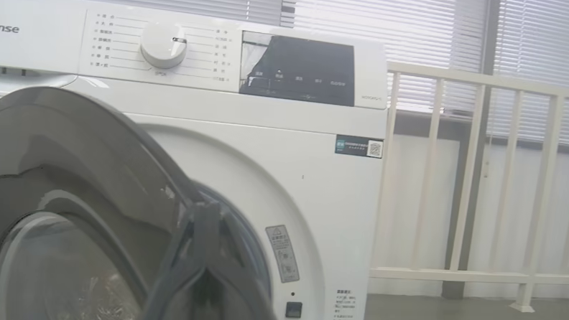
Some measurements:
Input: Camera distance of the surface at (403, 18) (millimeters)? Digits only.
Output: 1270
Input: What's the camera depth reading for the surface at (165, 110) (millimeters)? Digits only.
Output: 414
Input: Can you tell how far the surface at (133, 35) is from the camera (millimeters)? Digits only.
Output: 402
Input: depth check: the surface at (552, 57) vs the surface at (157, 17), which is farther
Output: surface at (552, 57)
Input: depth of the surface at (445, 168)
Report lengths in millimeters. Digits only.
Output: 1412
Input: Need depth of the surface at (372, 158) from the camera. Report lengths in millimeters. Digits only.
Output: 501
